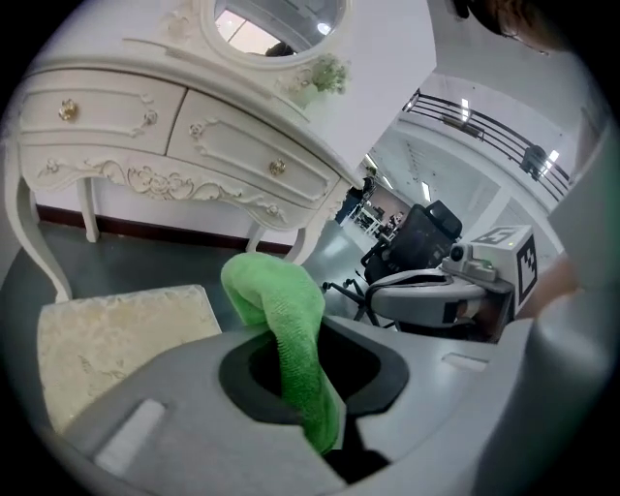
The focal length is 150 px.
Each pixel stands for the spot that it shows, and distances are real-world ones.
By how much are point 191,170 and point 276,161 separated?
0.168m

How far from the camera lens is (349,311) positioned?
1.178m

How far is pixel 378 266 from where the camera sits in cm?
95.8

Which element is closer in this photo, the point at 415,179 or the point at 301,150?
the point at 301,150

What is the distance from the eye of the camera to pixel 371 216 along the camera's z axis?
234.19 inches

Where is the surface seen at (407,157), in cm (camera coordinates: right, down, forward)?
(286.6, -255.9, 341.9)

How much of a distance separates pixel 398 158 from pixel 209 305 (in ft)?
18.077

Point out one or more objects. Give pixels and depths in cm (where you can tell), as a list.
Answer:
- white carved dresser (145, 127)
- cushioned seat (116, 339)
- green cloth (280, 302): 7.9 cm
- round mirror (282, 23)
- small plant (325, 75)

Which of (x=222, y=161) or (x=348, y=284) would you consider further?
(x=348, y=284)

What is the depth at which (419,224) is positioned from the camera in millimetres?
1067

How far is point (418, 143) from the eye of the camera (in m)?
2.386

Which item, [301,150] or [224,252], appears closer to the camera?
[301,150]

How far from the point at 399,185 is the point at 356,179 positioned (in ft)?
21.399

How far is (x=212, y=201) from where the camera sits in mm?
672

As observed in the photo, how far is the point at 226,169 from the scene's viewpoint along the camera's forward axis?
0.249m

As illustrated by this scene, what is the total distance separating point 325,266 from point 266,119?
1.399 m

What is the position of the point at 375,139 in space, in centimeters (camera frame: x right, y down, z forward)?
(45.5, -72.8, 82.4)

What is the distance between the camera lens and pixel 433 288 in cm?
10.0
